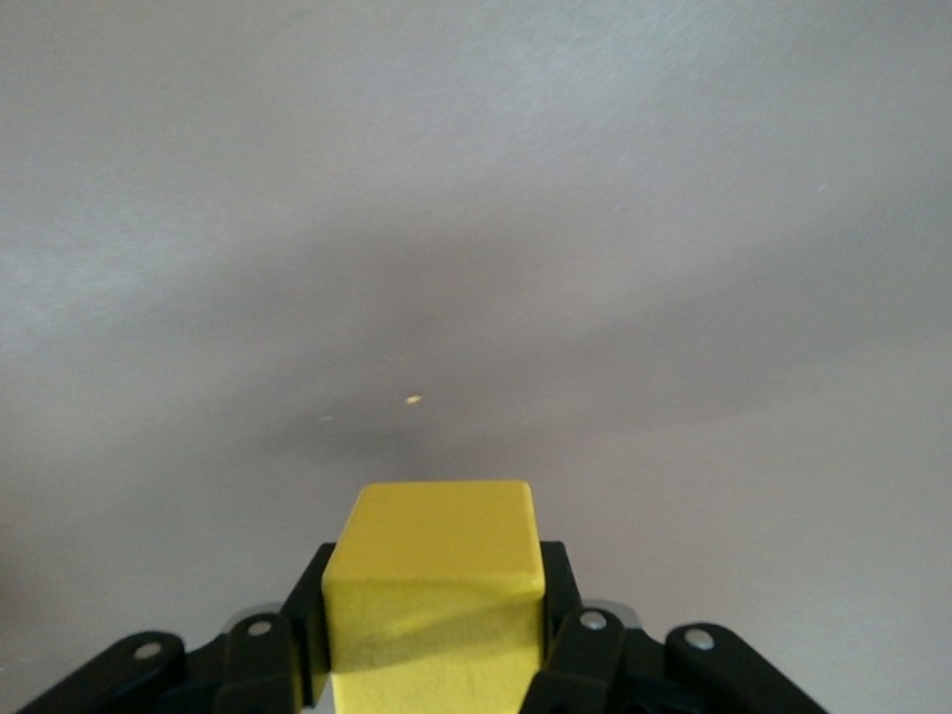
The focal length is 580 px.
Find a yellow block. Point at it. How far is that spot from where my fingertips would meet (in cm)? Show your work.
Where the fingertips would meet: pixel (441, 568), depth ≈ 16.4 cm
Yellow block: pixel (435, 580), depth ≈ 12.4 cm
Ahead = object depth - fingertip depth = 12.4 - 16.4 = -4.0 cm
Right of the fingertips ≈ 0.1 cm
Down from the fingertips ≈ -1.2 cm
Total distance = √(ahead² + right² + down²) = √((-4.0)² + 0.1² + (-1.2)²) = 4.2 cm
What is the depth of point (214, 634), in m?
0.34
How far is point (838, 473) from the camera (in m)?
0.29
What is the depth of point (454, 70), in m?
0.23
